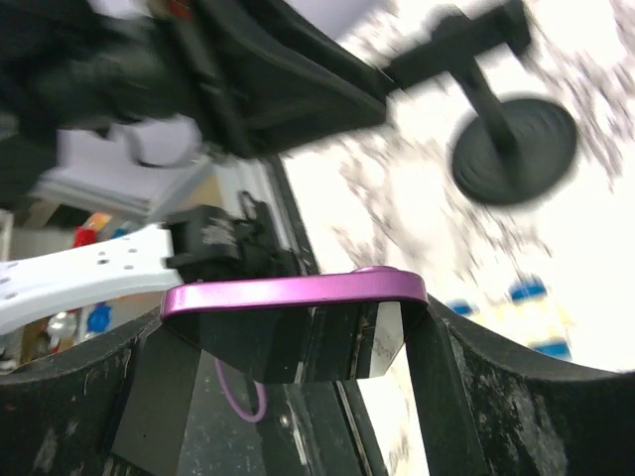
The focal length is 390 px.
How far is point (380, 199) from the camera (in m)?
0.45
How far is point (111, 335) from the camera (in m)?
0.10
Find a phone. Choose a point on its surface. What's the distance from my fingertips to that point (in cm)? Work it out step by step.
Where the fingertips would meet: at (304, 291), depth ~ 14.9 cm
Phone: at (294, 294), depth ~ 9.4 cm
Forward = object depth - fingertip depth = 9.4 - 14.9 = -5.5 cm
Right of the fingertips ~ 0.0 cm
Down from the fingertips ~ -0.7 cm
Straight-line distance = sqrt(forward**2 + right**2 + down**2) = sqrt((-5.5)**2 + 0.0**2 + (-0.7)**2) = 5.5 cm
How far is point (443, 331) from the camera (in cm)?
9.6
